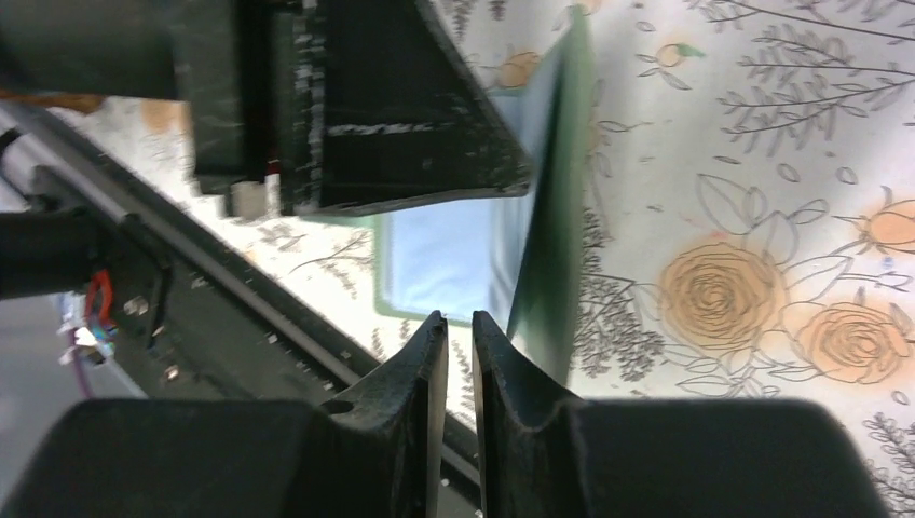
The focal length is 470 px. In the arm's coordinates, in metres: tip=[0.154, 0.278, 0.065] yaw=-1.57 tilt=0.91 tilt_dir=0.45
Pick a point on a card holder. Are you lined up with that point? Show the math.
Card holder: pixel (442, 254)
Where the gripper would land if lowered vertically: (519, 299)
Gap right in the picture ≈ -0.042 m
Gap up in the picture ≈ 0.017 m
Picture right, in the arm's axes = (cos(yaw), sin(yaw)) = (cos(-1.57), sin(-1.57)) = (0.001, -1.000)
Picture up, in the arm's axes = (-sin(yaw), cos(yaw)) = (1.000, 0.001)
Move = gap right * picture right + gap up * picture up = -0.042 * (0.001, -1.000) + 0.017 * (1.000, 0.001) = (0.017, 0.042) m
Target = tip + move = (0.154, 0.278) + (0.017, 0.042) = (0.171, 0.320) m
Distance to move = sqrt(0.017^2 + 0.042^2) = 0.045 m
Lined up (within 0.02 m)? 0.045 >= 0.02, so no
